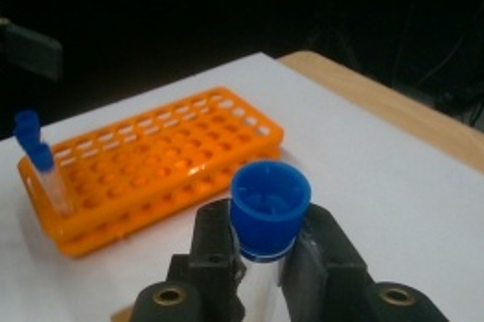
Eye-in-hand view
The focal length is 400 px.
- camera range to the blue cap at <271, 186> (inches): 3
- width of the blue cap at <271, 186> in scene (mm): 14
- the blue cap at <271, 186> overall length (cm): 2
